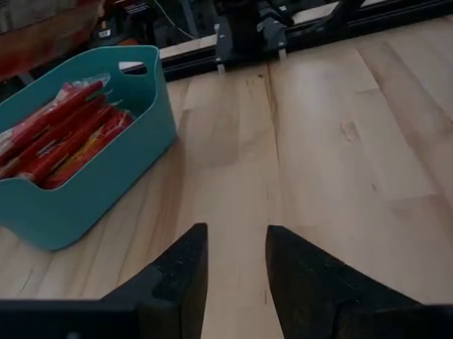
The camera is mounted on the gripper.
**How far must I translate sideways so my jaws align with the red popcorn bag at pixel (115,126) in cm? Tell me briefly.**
Close to 12.6 centimeters to the left.

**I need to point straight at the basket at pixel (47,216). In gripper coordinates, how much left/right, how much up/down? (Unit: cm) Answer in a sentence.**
It's 17.7 centimeters to the left and 8.7 centimeters down.

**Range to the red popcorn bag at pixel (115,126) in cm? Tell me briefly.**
38.4 centimeters from the camera.

